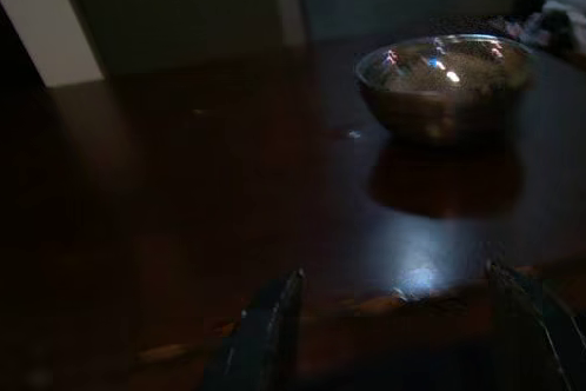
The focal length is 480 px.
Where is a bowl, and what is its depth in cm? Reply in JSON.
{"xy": [444, 83], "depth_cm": 46.0}
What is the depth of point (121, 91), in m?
0.830
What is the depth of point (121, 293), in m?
0.303
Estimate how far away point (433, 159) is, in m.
0.387
